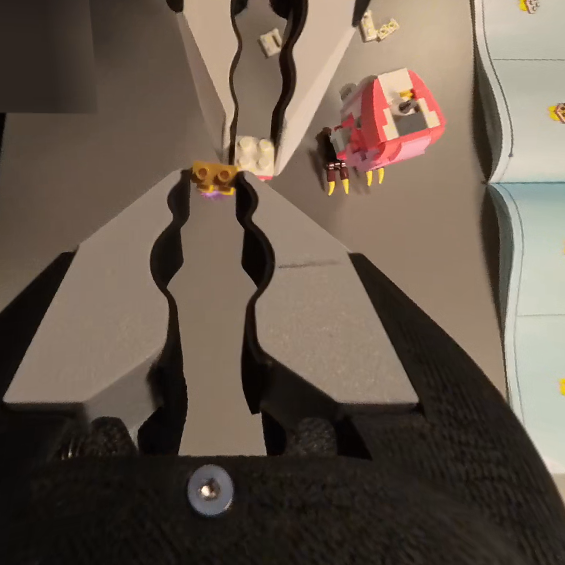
the surface at (x=348, y=289) observed depth (mm): 90
the surface at (x=523, y=381) observed depth (mm): 321
the surface at (x=199, y=408) observed depth (mm): 281
the surface at (x=517, y=299) observed depth (mm): 310
the surface at (x=437, y=0) observed depth (mm): 297
the surface at (x=524, y=334) observed depth (mm): 319
the surface at (x=388, y=287) camera range (mm): 93
d(the surface at (x=199, y=408), the surface at (x=517, y=299)) (mm): 226
